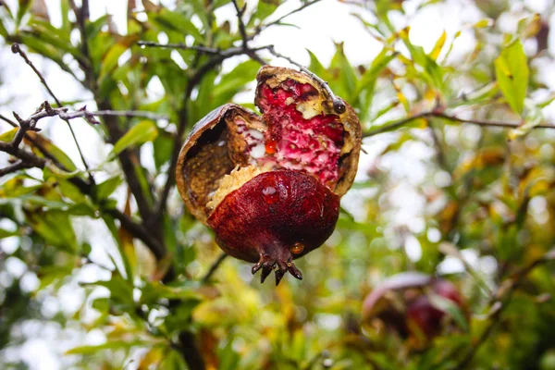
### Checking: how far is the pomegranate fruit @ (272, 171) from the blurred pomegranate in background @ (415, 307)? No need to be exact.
27 centimeters

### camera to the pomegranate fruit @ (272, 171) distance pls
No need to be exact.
32 centimeters

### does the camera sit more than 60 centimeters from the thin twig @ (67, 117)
no

